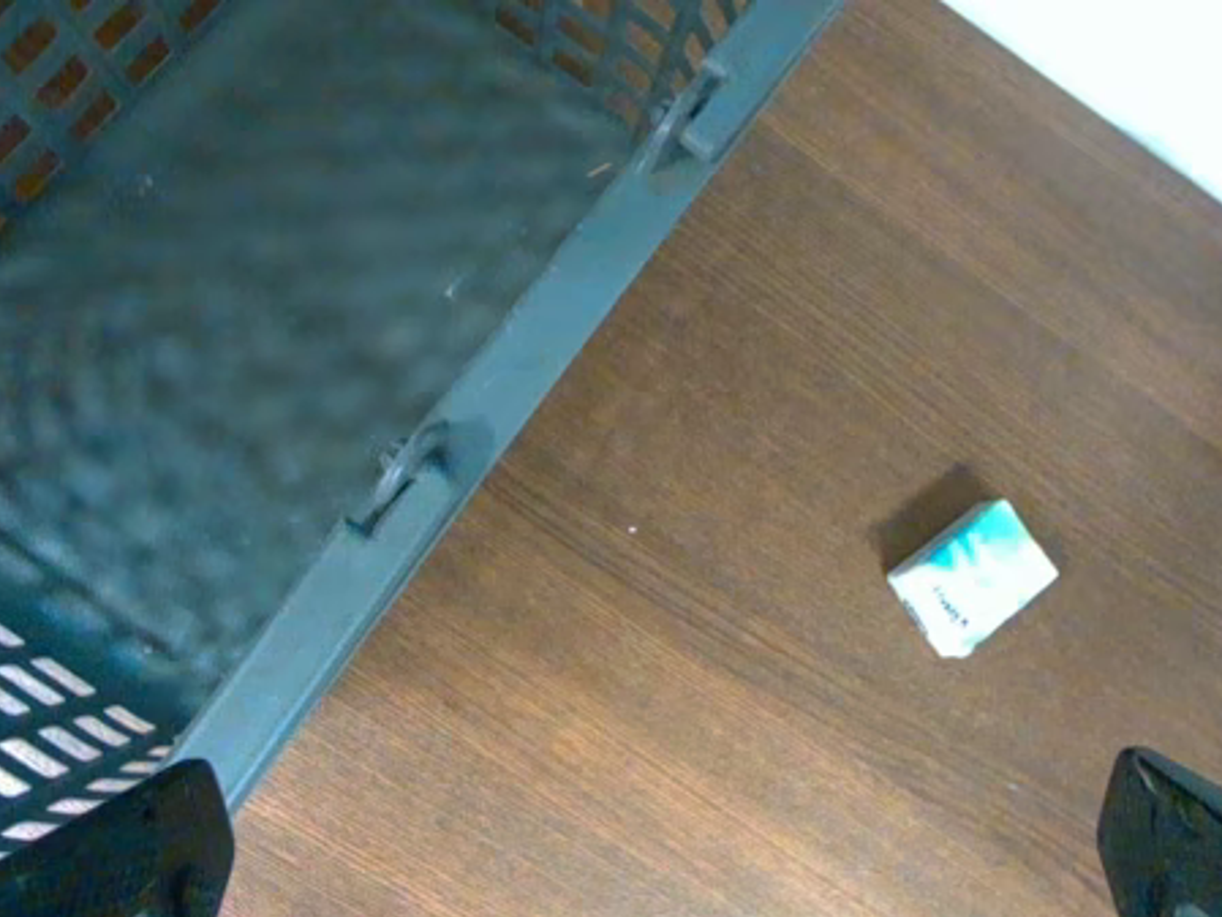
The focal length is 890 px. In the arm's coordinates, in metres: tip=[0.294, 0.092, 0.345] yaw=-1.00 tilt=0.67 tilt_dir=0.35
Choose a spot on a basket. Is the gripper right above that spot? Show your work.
Basket: pixel (189, 344)
Spot straight below the gripper: (547, 691)
Error right in the image ≈ -0.176 m
Error up in the image ≈ 0.159 m
Image right, in the arm's axes = (cos(yaw), sin(yaw)) = (cos(-1.00), sin(-1.00)) = (0.540, -0.841)
Image up, in the arm's axes = (-sin(yaw), cos(yaw)) = (0.841, 0.540)
Move = error right × image right + error up × image up = -0.176 × (0.540, -0.841) + 0.159 × (0.841, 0.540) = (0.039, 0.234) m
Goal = tip + move = (0.294, 0.092) + (0.039, 0.234) = (0.333, 0.326) m
Length of the move = √(0.039² + 0.234²) = 0.237 m
Lined up (within 0.02 m)? 0.237 ≥ 0.02, so no
